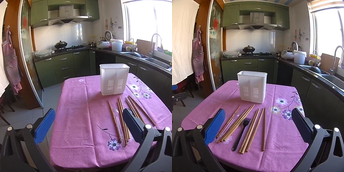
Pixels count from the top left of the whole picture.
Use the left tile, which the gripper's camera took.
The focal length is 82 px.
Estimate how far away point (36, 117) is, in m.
1.128
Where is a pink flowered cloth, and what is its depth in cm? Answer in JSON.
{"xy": [78, 116], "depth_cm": 33.1}
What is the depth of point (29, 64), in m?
1.073
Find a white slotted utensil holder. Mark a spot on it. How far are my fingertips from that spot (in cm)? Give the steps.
Where the fingertips would meet: pixel (88, 107), depth: about 13.1 cm
White slotted utensil holder: pixel (114, 79), depth: about 37.9 cm
Ahead = object depth - fingertip depth = 37.9 - 13.1 = 24.8 cm
Right of the fingertips: about 12.4 cm
Down from the fingertips: about -7.1 cm
Distance = sqrt(ahead^2 + right^2 + down^2) = sqrt(24.8^2 + 12.4^2 + (-7.1)^2) = 28.6 cm
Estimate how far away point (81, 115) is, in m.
0.338
